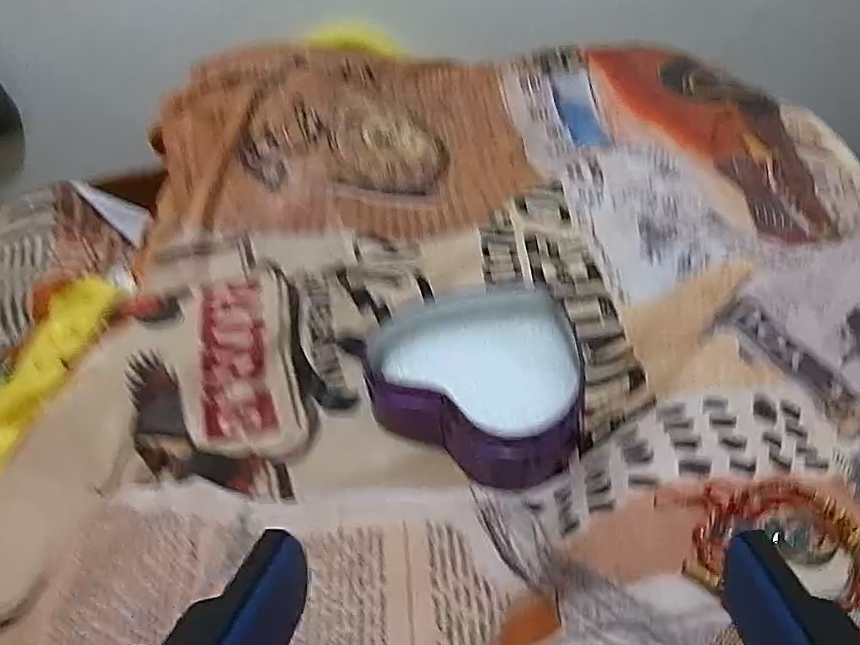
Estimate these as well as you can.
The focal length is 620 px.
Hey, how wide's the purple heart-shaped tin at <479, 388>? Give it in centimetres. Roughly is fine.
Approximately 10 cm.

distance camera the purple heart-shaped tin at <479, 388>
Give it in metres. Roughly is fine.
Approximately 0.27 m.

